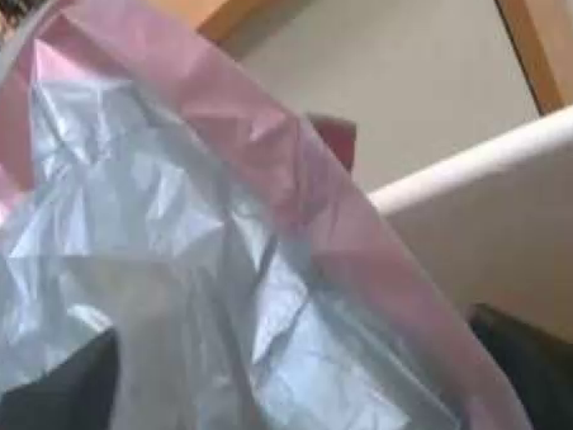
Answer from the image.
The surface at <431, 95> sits 16.6 inches from the camera.
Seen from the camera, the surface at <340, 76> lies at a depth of 16.6 inches.
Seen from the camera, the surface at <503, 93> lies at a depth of 16.2 inches.
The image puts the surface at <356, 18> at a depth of 15.7 inches.
